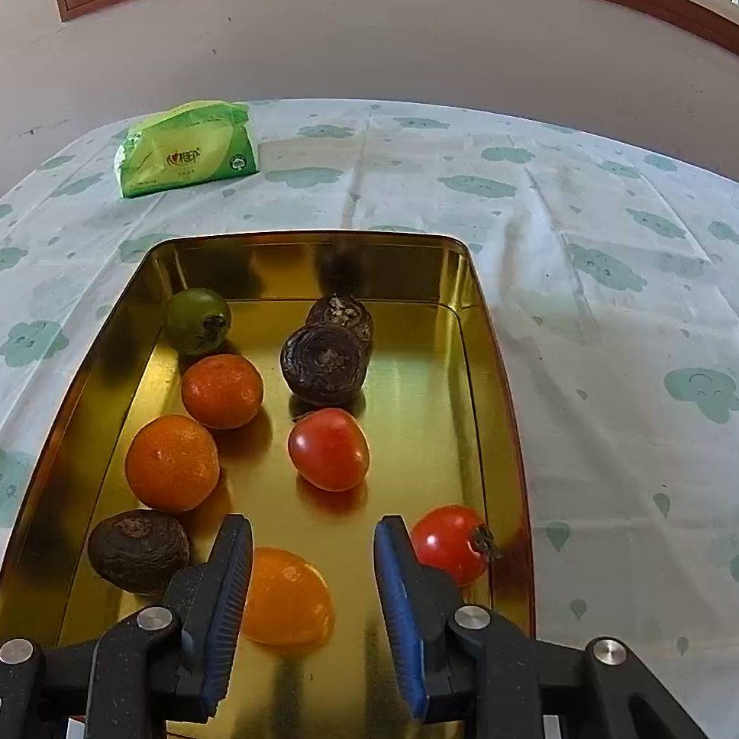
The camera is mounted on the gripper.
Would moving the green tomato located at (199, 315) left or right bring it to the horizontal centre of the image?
right
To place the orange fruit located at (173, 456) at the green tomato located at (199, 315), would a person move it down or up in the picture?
up
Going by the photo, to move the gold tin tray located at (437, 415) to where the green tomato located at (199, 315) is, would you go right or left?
left
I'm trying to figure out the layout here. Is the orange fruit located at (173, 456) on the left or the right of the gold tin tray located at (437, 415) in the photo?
left
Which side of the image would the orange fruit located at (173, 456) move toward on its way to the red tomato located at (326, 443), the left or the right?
right
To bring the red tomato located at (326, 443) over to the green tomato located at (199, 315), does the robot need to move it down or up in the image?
up
